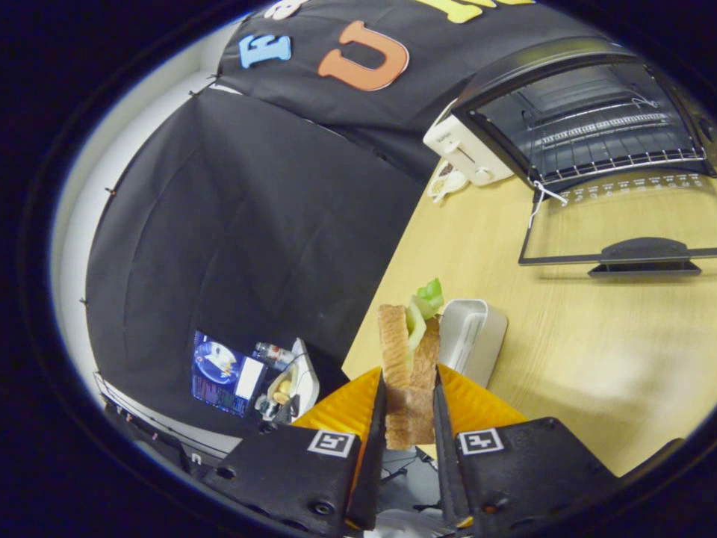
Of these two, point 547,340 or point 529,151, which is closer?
point 547,340

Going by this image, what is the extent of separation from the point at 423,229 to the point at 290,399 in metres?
0.642

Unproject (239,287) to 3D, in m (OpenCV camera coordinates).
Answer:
(-0.448, 0.071, 0.834)

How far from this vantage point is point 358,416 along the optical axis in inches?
3.33

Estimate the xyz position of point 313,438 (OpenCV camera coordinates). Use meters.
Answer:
(-0.019, 0.063, 0.062)

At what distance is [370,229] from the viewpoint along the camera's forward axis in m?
0.904

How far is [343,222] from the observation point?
885mm

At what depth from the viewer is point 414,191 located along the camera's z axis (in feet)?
2.964

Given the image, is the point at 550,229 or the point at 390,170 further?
the point at 390,170

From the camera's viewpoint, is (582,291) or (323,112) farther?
(323,112)

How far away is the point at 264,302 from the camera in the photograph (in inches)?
33.82

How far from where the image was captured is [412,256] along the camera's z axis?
54.8cm

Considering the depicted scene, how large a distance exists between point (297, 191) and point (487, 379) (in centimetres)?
86.4

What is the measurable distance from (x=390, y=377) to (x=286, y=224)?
32.44 inches

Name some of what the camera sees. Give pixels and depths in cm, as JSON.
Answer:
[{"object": "sandwich", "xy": [409, 366], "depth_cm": 12.0}, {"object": "wooden table", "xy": [597, 351], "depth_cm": 12.0}]

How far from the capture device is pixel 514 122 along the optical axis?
0.724 ft

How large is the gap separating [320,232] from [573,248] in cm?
78.9

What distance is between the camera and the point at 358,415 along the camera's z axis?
8.6 cm
